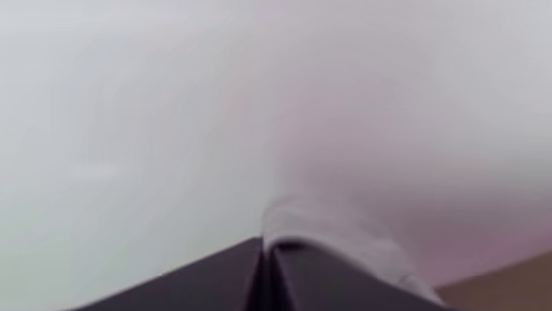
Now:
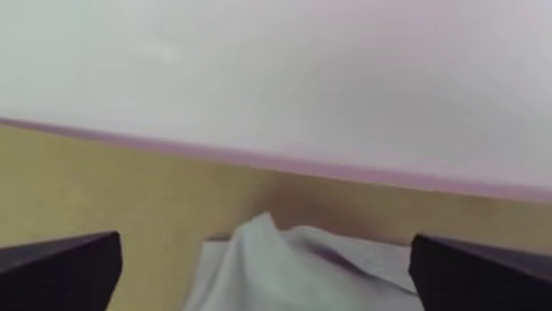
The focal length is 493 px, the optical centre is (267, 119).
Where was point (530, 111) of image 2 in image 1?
[404, 209]
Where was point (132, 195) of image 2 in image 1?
out of view
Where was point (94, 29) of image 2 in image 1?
out of view
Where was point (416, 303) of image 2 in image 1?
out of view
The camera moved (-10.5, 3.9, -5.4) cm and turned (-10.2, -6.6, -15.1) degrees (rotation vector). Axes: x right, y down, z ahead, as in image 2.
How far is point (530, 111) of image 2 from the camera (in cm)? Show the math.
Match in image 1: (404, 209)
Lens distortion: too large to triangulate
Estimated depth: about 38.1 cm
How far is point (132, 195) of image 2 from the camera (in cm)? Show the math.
Match in image 1: out of view, so can't triangulate
Estimated depth: about 36.3 cm
